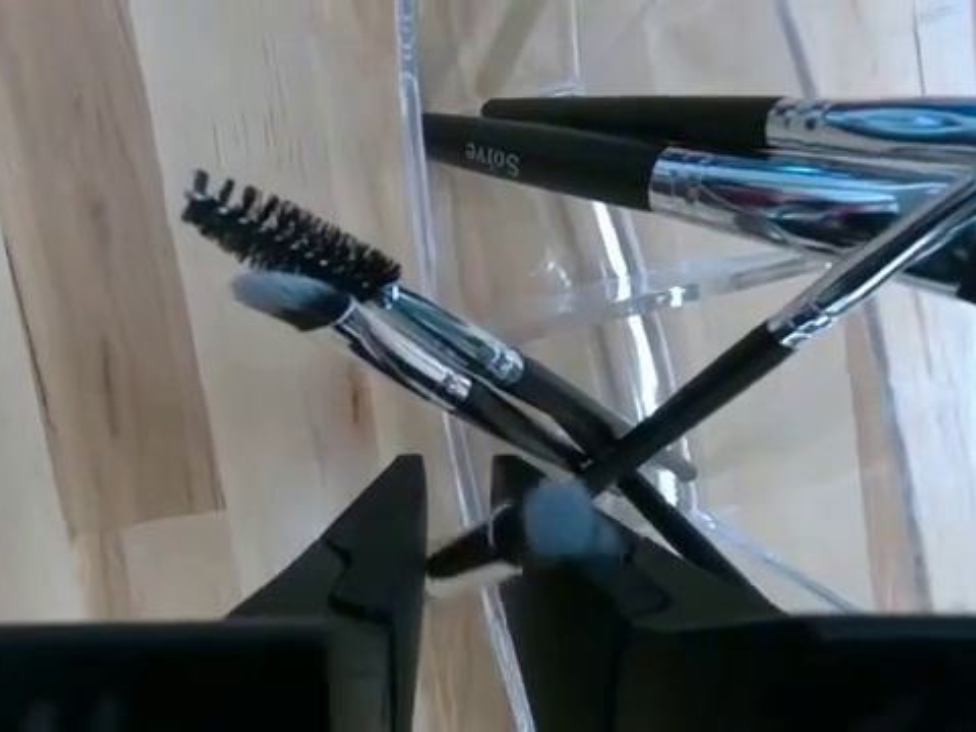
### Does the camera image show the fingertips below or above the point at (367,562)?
Above

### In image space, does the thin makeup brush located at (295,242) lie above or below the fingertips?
Above

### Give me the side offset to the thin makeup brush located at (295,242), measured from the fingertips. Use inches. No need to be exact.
Left by 1 inch

